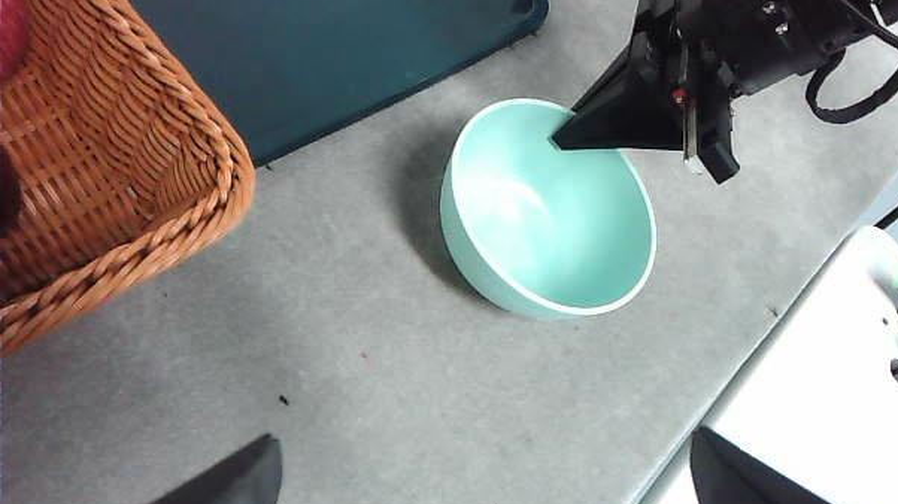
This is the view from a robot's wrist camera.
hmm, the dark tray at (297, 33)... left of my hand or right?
left
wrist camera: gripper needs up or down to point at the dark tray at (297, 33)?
up
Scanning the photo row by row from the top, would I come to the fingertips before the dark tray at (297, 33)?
no
